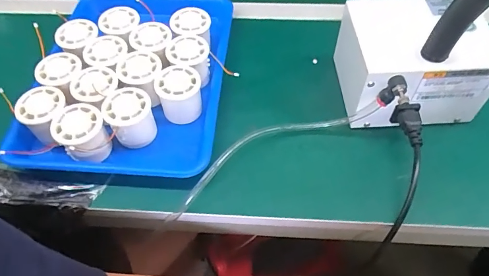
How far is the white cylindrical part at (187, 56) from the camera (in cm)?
53.4
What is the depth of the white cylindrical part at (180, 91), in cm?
50.1
